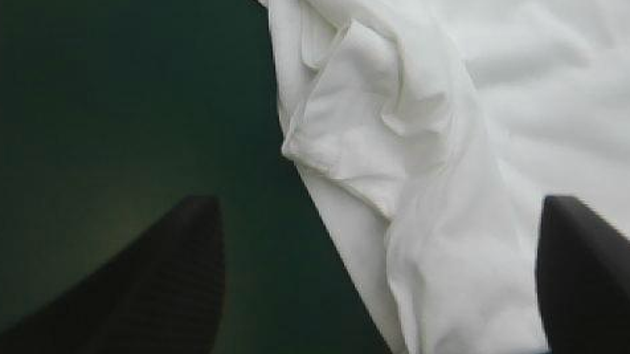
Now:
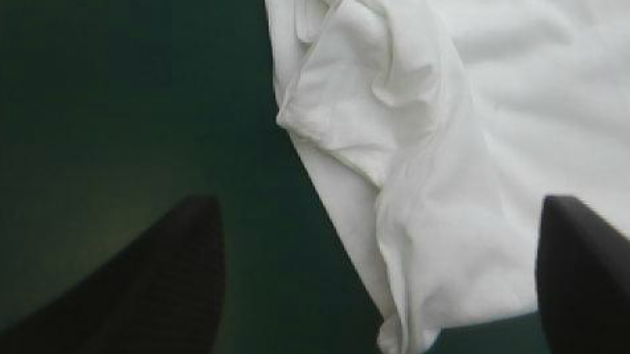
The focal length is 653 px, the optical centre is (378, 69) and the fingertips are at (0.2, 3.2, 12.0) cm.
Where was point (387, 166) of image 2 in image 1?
[396, 197]
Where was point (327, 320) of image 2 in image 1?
out of view
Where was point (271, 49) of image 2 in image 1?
[276, 74]
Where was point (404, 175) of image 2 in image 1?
[415, 208]
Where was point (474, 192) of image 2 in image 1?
[489, 226]
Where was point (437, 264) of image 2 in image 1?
[450, 304]
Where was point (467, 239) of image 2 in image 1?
[482, 276]
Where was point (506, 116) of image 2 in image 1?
[521, 142]
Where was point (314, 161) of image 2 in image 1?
[320, 190]
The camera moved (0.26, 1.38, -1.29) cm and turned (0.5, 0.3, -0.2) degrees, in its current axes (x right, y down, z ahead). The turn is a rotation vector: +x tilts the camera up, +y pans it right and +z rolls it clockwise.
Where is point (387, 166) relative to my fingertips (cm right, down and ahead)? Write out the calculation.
In image 1: (396, 197)
Lens distortion: small
With the camera's turn undone = (396, 197) rotated by (-0.5, -0.3, 0.2) degrees = (392, 203)
Disparity in y = 203 - 166 = 37 px
Pixels from centre = 203 - 69 = 134 px
Depth = (focal length * move down - pixels from centre * move ahead) / disparity = (653 * 1.38 - 134 * (-1.29)) / 37 = (901.14 - (-172.86)) / 37 = 1074 / 37 = 29.0 cm
Right of the camera = (x - centre x) * depth / focal length = (387 - 378) * 29.0 / 653 = 0.4 cm
Down from the camera = (y - centre y) * depth / focal length = (166 - 69) * 29.0 / 653 = 4.3 cm
From the fingertips = (right, down, depth) - fingertips = (0.4, 4.3, 29.0) - (0.2, 3.2, 12.0) = (0.2, 1.1, 17.0) cm
Would the fingertips close on that exact spot? no
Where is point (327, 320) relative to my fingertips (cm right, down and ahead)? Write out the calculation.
In image 1: out of view, so can't triangulate
Estimated depth ≈ 30.0 cm
Right of the camera = (x - centre x) * depth / focal length = (327 - 378) * 30.0 / 653 = -2.3 cm
Down from the camera = (y - centre y) * depth / focal length = (320 - 69) * 30.0 / 653 = 11.5 cm
From the fingertips = (right, down, depth) - fingertips = (-2.3, 11.5, 30.0) - (0.2, 3.2, 12.0) = (-2.5, 8.3, 18.0) cm
Would the fingertips close on that exact spot? no
